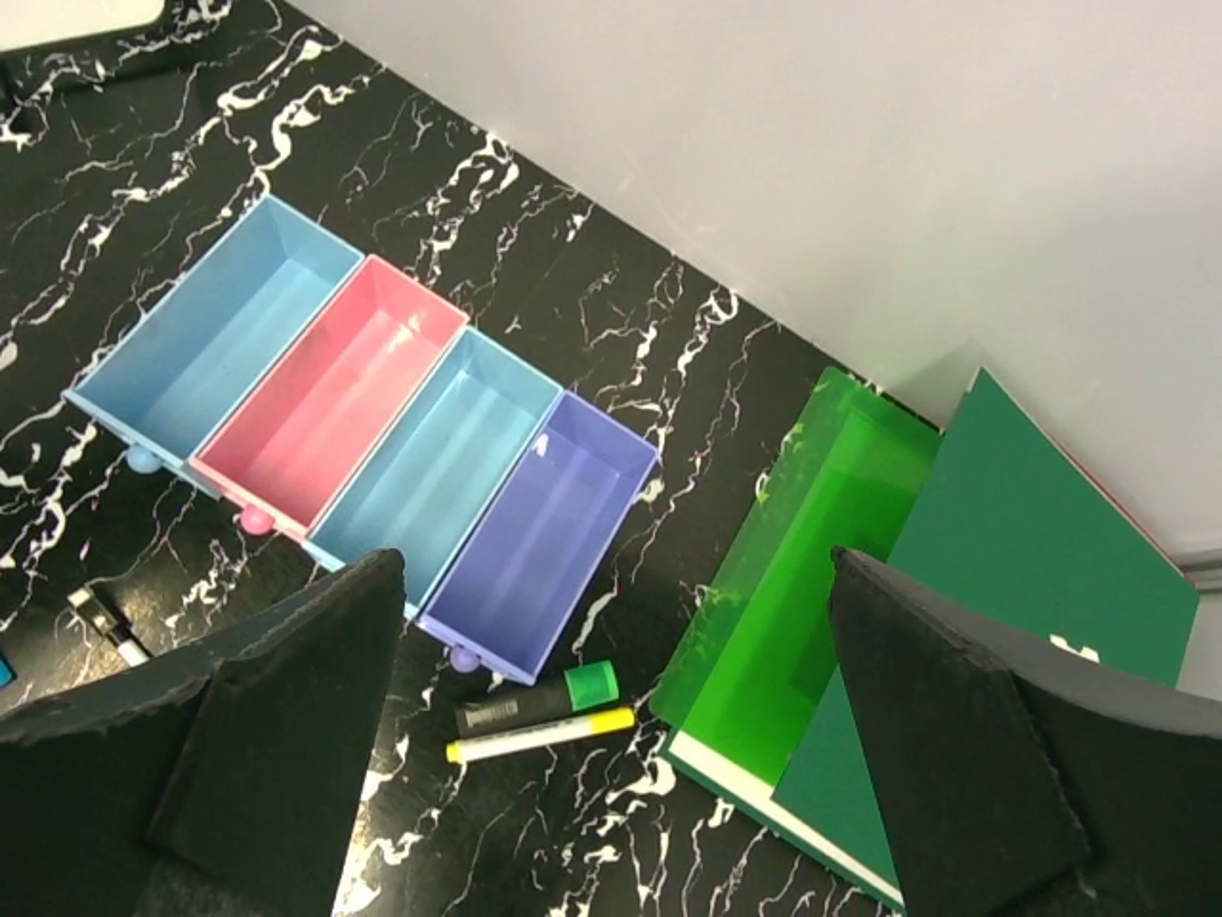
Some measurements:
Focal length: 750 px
Poking the blue plastic box near (426, 486) so it moves toward the image's vertical centre line: right or left side?
Left.
Should the camera swing left or right to carry the blue plastic box near (426, 486) away from the centre of the view?
Right.
